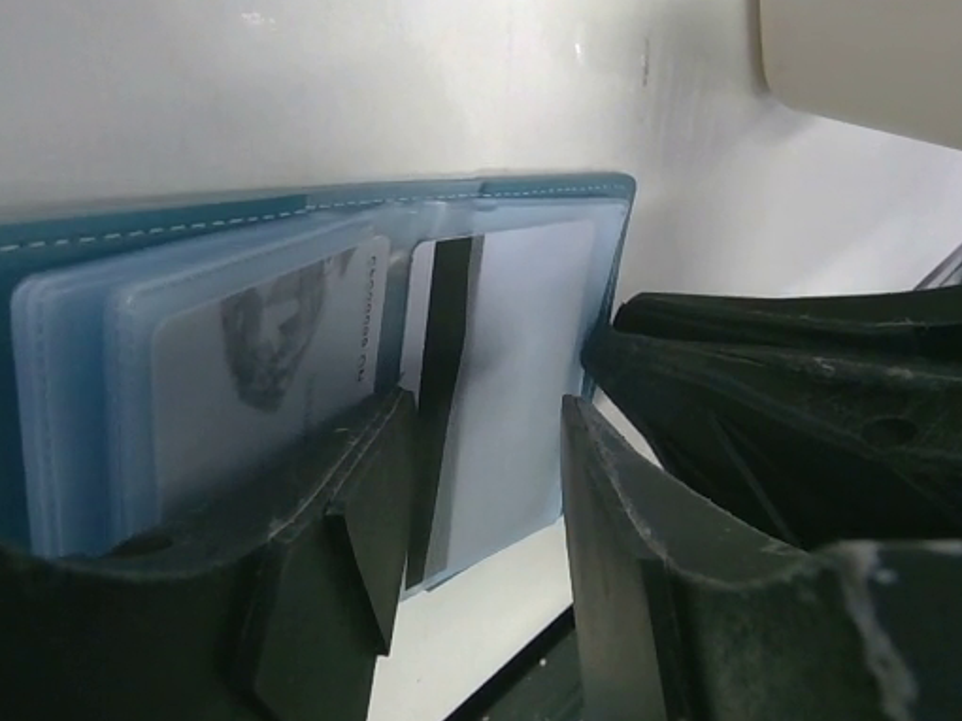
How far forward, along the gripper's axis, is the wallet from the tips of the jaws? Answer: Around 1.1 inches forward.
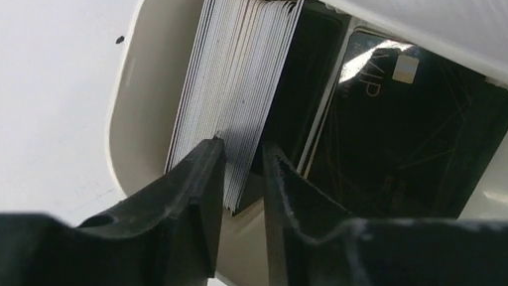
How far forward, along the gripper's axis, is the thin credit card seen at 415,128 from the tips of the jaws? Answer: Around 0.4 inches forward.
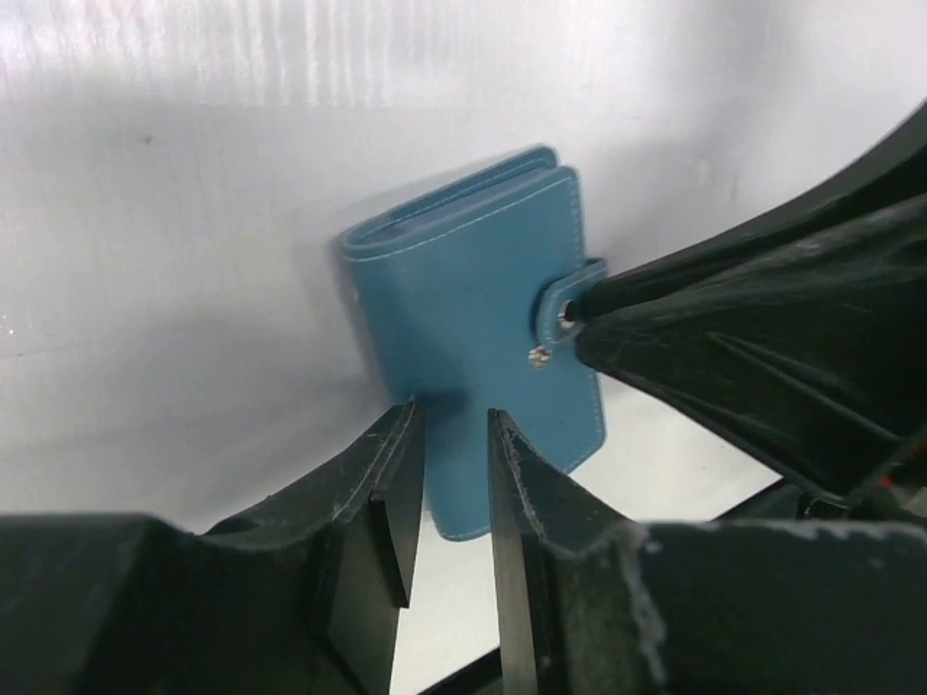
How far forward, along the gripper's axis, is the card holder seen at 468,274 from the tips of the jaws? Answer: Around 1.3 inches forward.
